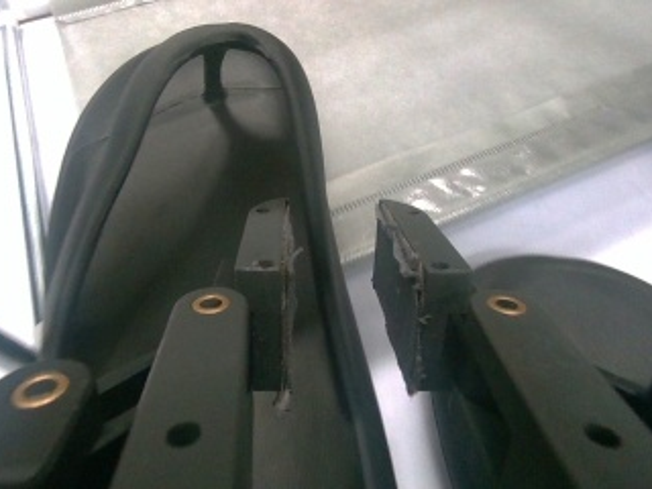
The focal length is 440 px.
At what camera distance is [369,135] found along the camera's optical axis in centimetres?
22.6

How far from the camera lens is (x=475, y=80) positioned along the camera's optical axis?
0.249 m

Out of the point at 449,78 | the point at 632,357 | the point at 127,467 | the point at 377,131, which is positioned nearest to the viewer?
the point at 127,467

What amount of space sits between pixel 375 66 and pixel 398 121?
0.150ft

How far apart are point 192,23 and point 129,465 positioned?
11.37 inches

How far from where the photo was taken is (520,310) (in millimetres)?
75

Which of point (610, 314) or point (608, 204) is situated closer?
point (610, 314)

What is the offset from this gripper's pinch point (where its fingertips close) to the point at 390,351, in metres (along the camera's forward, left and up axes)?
(0.060, -0.020, -0.035)

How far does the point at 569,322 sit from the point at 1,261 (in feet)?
0.778

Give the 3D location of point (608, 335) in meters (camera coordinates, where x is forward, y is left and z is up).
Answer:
(0.166, -0.103, -0.033)

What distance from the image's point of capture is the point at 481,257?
7.69 inches

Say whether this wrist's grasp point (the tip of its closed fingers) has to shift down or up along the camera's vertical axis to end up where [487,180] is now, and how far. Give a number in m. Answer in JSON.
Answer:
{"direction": "up", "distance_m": 0.037}

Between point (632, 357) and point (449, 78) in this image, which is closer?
point (632, 357)

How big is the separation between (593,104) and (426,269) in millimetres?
216

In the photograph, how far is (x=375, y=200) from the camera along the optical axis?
203mm

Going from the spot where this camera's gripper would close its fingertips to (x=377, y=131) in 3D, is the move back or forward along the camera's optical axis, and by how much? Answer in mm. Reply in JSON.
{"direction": "forward", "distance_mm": 115}

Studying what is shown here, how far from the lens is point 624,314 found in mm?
170

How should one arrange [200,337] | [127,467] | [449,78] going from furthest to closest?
[449,78] > [200,337] > [127,467]

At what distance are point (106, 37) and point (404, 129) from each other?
0.638 feet

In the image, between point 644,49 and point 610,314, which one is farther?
point 644,49

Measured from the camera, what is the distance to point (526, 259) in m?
0.182

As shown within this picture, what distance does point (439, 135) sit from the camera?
0.226 meters

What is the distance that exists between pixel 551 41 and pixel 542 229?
0.136m

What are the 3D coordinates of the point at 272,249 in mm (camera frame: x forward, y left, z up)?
(86, 11, -1)

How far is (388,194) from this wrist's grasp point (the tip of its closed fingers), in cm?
10.0

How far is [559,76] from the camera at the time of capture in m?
0.252

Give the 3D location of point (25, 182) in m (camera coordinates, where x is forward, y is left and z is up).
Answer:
(0.207, 0.147, 0.030)
